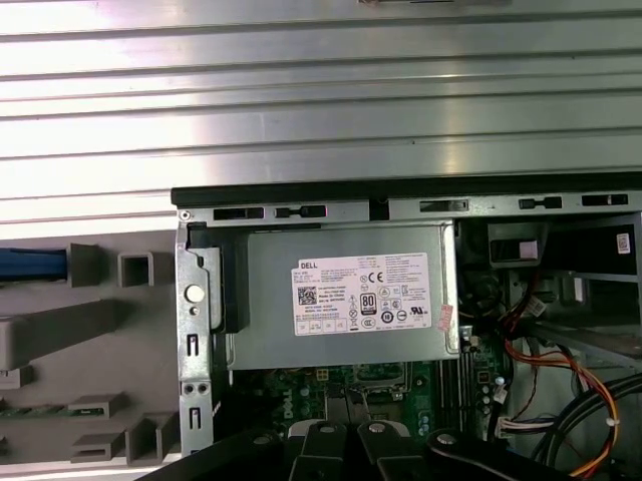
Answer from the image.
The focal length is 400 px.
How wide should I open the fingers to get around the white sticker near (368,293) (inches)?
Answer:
1.6
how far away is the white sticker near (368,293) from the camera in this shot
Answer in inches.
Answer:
8.8
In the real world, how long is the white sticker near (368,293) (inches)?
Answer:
3.0
